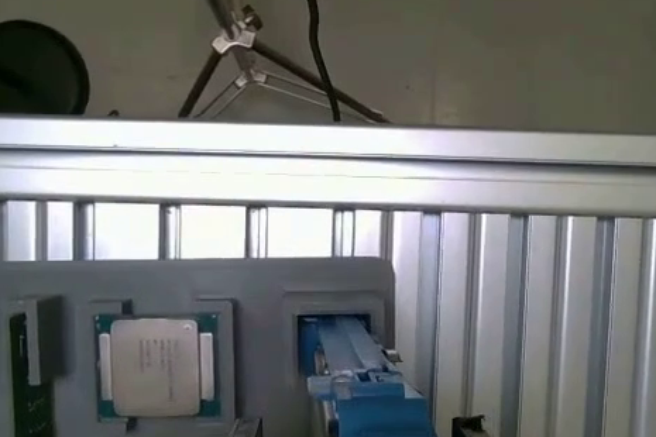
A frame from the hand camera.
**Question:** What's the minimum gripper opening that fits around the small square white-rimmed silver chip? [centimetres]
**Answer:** About 3.7 cm.

